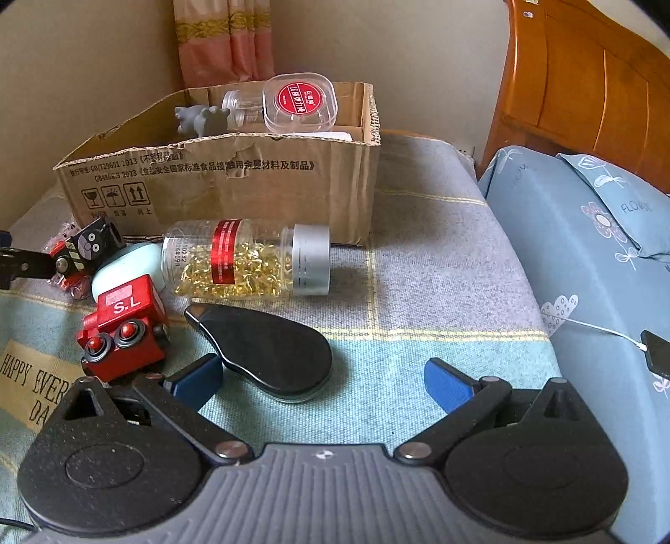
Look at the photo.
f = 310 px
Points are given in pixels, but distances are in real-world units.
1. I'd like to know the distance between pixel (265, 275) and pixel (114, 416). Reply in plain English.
4.2 inches or so.
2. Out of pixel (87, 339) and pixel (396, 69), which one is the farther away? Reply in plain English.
Pixel (396, 69) is further.
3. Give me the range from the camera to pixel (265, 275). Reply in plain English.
Roughly 6.2 inches.
